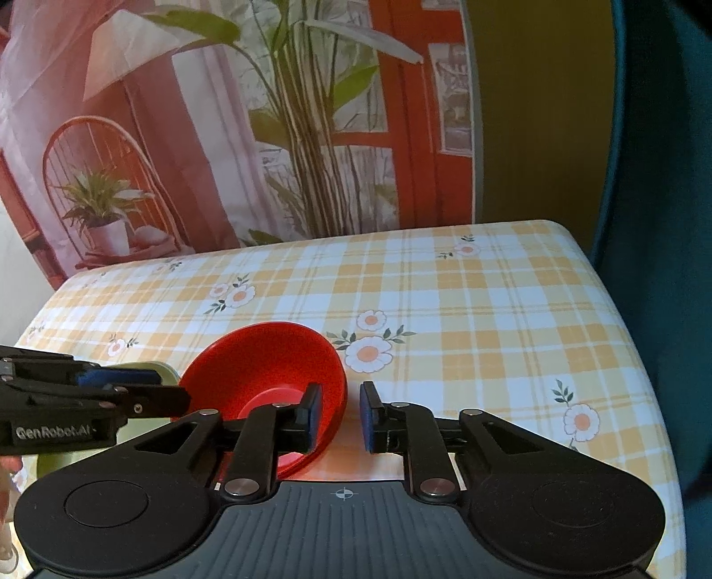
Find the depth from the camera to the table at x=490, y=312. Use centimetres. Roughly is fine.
27 centimetres

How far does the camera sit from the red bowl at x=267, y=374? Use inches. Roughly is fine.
9 inches

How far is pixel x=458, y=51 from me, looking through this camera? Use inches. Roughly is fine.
11 inches

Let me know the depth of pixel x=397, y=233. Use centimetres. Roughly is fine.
41 centimetres

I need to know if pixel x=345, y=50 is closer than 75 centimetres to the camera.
yes

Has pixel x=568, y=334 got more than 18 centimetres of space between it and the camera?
yes

